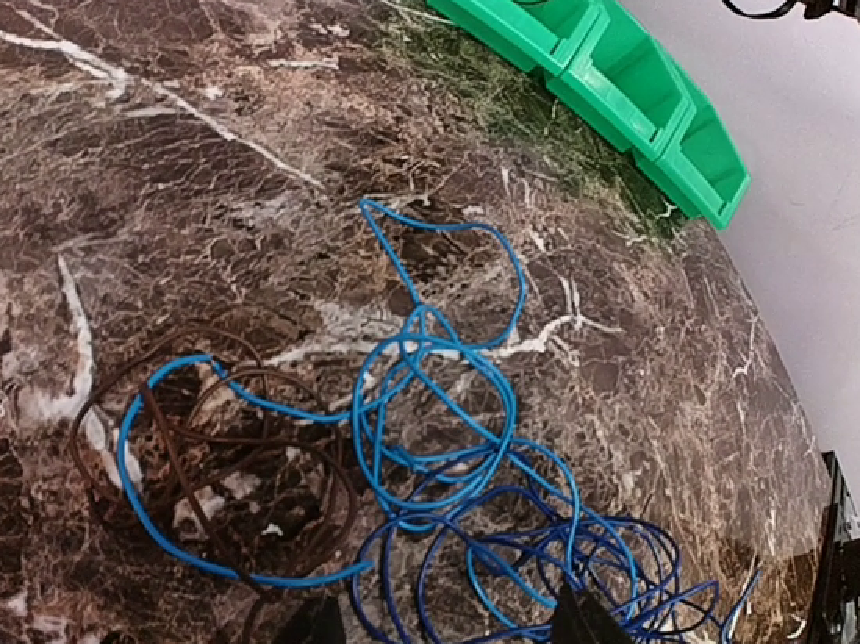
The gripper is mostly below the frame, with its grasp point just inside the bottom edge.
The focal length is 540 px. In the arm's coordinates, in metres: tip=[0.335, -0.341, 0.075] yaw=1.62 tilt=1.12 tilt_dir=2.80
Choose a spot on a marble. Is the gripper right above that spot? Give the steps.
Marble: pixel (174, 128)
Where the gripper would land: (315, 622)
Error right in the picture ≈ -0.080 m
Error up in the picture ≈ 0.153 m
Picture right, in the arm's axes = (cos(yaw), sin(yaw)) = (cos(1.62), sin(1.62)) = (-0.049, 0.999)
Picture up, in the arm's axes = (-sin(yaw), cos(yaw)) = (-0.999, -0.049)
Move = error right × picture right + error up × picture up = -0.080 × (-0.049, 0.999) + 0.153 × (-0.999, -0.049) = (-0.149, -0.087) m
New position = tip + move = (0.335, -0.341) + (-0.149, -0.087) = (0.186, -0.428) m
Length of the move = √((-0.149)² + (-0.087)²) = 0.173 m
Lined up (within 0.02 m)? 0.173 ≥ 0.02, so no
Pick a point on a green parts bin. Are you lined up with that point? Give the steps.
Green parts bin: pixel (524, 19)
Where the gripper would land: (315, 622)
Error right in the picture ≈ 0.087 m
Error up in the picture ≈ 0.373 m
Picture right, in the arm's axes = (cos(yaw), sin(yaw)) = (cos(1.62), sin(1.62)) = (-0.049, 0.999)
Picture up, in the arm's axes = (-sin(yaw), cos(yaw)) = (-0.999, -0.049)
Move = error right × picture right + error up × picture up = 0.087 × (-0.049, 0.999) + 0.373 × (-0.999, -0.049) = (-0.377, 0.069) m
New position = tip + move = (0.335, -0.341) + (-0.377, 0.069) = (-0.042, -0.272) m
Length of the move = √((-0.377)² + 0.069²) = 0.383 m
Lined up (within 0.02 m)? 0.383 ≥ 0.02, so no
